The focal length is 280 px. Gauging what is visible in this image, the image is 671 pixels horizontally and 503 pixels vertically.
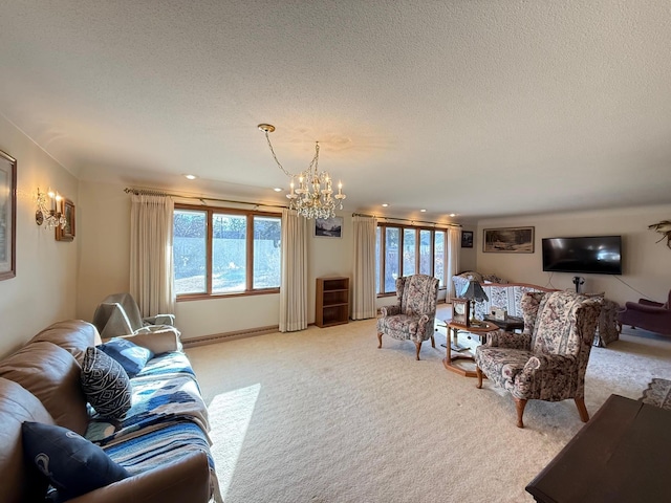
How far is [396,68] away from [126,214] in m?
3.84

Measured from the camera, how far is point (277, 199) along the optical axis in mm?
4719

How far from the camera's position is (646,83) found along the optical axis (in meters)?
1.46

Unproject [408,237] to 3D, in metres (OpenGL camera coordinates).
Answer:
(1.81, 0.35, -6.84)

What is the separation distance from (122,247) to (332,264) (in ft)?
11.0

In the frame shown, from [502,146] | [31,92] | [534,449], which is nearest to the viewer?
[31,92]

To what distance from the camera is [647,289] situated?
5.35 metres

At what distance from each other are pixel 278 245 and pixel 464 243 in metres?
5.78

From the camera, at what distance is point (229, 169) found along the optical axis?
324 centimetres

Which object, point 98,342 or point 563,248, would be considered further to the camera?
point 563,248

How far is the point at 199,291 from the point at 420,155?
3636mm

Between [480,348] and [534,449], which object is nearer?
[534,449]

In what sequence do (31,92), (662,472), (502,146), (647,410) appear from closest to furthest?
(662,472) → (647,410) → (31,92) → (502,146)

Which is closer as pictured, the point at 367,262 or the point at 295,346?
the point at 295,346

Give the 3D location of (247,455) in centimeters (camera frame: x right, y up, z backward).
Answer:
(-61, -142, -192)

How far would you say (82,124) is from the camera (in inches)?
81.1

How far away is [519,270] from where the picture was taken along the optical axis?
7.33 metres

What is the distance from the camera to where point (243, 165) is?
3066 millimetres

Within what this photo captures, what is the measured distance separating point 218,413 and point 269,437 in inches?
23.9

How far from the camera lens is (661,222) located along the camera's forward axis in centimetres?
519

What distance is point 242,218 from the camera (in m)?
4.58

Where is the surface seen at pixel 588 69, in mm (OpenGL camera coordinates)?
(1252, 899, -1360)

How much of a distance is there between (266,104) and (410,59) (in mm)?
899
